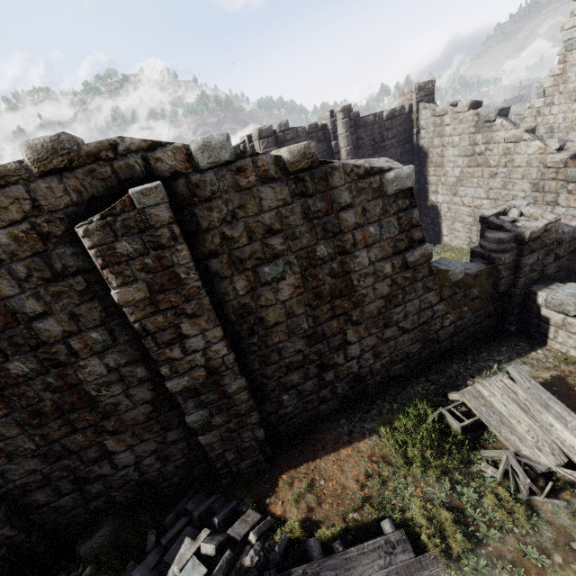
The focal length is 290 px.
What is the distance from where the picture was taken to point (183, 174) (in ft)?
15.1

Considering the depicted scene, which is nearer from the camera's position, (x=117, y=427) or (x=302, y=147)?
(x=302, y=147)

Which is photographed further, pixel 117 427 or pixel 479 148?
pixel 479 148

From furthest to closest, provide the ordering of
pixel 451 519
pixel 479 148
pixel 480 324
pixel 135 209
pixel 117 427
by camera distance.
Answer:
pixel 479 148
pixel 480 324
pixel 117 427
pixel 451 519
pixel 135 209

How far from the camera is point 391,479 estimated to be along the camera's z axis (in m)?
6.16

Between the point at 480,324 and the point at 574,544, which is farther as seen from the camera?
the point at 480,324

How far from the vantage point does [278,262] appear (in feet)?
18.9

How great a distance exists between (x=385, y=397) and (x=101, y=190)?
8.13 metres

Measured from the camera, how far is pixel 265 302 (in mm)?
5965

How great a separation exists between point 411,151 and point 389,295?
42.7 ft

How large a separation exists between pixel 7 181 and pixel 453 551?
8844 millimetres

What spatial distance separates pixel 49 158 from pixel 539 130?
2097 cm

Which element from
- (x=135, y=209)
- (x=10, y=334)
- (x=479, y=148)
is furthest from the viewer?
(x=479, y=148)

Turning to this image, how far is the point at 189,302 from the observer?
4.99 m

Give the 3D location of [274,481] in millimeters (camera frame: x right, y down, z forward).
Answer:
(-325, 4525, 6719)

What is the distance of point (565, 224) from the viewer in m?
8.77

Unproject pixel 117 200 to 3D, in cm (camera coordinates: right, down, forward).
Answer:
(-262, -135, 442)

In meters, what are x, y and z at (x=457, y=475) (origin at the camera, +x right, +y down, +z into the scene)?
(3.40, 3.76, 5.77)

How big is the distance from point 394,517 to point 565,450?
11.4 feet

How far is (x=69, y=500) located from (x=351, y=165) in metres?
9.07

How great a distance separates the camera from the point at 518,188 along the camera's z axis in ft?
39.8

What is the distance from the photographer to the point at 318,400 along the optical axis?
754 cm

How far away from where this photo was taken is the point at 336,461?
6.82 m
